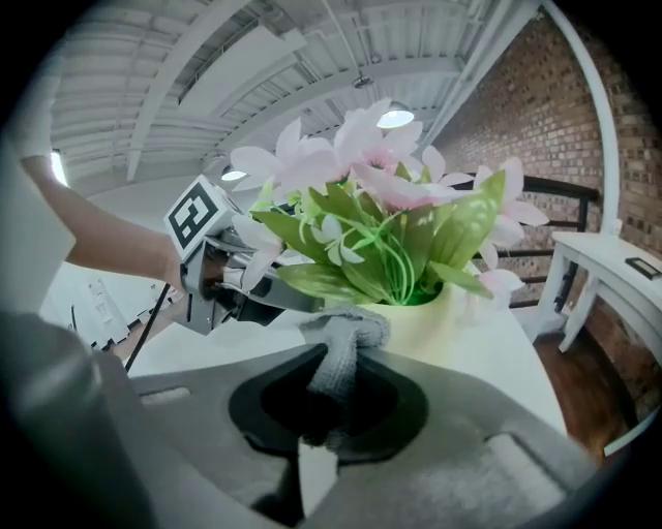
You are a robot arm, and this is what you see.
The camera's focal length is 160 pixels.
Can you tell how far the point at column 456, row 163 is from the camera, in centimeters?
248.2

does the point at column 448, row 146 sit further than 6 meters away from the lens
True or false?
False.

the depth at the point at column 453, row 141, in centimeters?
231.1

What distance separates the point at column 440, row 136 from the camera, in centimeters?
292.7

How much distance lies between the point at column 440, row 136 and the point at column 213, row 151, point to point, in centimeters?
570.7

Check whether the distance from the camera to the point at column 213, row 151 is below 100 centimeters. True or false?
False.

